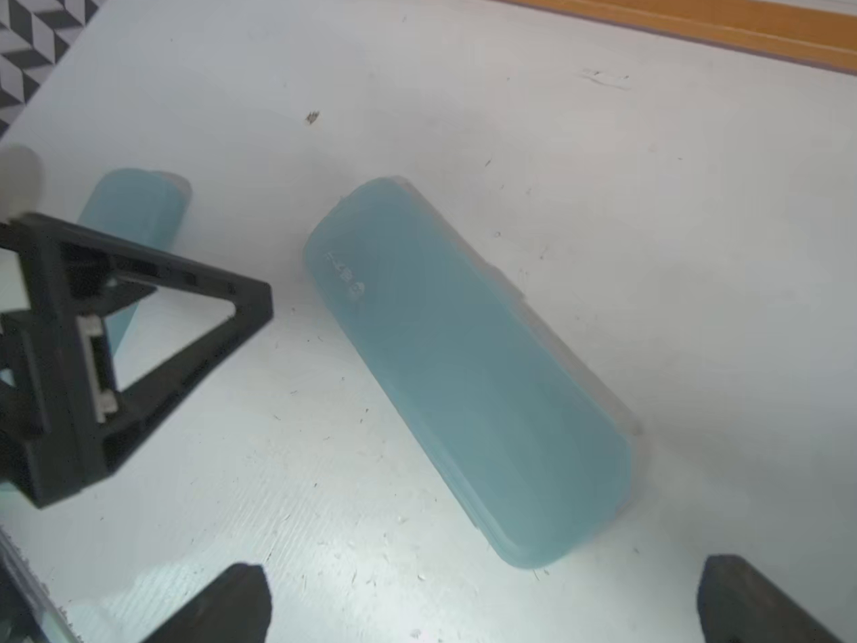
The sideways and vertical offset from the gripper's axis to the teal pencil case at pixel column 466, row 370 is 0.2 inches to the right and 1.6 inches down.
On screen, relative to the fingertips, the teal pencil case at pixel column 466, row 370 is higher.
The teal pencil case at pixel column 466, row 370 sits 5.6 inches from the gripper's fingertips.
